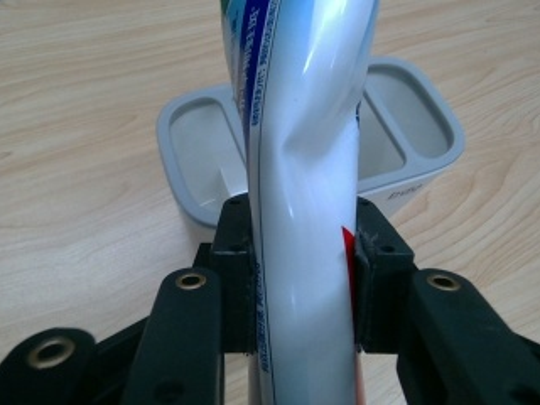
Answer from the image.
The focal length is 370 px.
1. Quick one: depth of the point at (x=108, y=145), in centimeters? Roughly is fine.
~29 cm.
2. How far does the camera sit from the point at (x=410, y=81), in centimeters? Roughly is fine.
~21 cm.
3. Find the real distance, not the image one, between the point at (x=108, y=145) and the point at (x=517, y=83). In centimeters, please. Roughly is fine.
~40 cm.
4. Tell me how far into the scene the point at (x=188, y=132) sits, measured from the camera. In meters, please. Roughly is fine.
~0.18 m.
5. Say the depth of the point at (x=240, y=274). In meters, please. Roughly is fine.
~0.08 m.
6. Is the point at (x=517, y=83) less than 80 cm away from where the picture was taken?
Yep.
